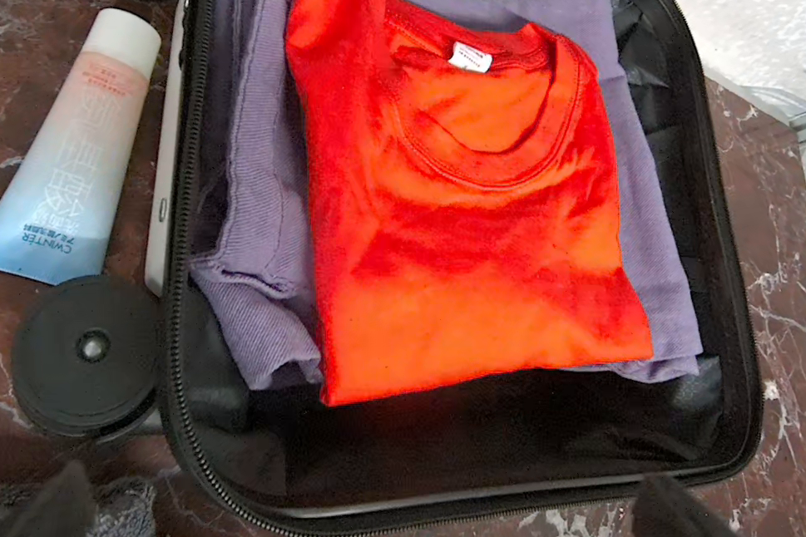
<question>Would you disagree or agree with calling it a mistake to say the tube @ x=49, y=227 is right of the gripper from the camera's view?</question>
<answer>agree</answer>
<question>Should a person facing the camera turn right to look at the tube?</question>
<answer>yes</answer>
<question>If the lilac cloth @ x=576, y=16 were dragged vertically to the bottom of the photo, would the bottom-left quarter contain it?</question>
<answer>no</answer>
